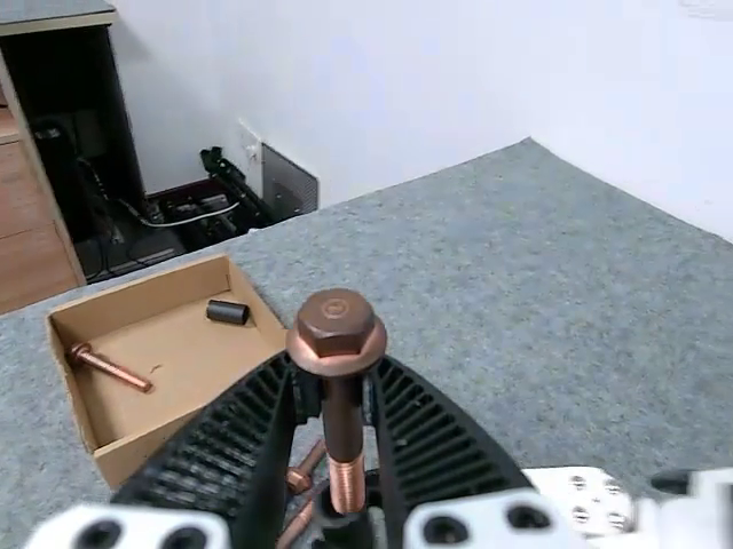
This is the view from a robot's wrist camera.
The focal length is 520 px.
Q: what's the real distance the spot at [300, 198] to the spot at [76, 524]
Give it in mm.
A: 1513mm
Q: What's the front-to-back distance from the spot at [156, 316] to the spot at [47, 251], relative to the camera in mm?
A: 709mm
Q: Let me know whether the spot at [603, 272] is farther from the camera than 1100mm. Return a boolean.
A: false
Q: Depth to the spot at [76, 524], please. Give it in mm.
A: 74mm
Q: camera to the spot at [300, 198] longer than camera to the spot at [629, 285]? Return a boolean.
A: true
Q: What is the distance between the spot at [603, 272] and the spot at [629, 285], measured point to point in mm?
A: 27mm
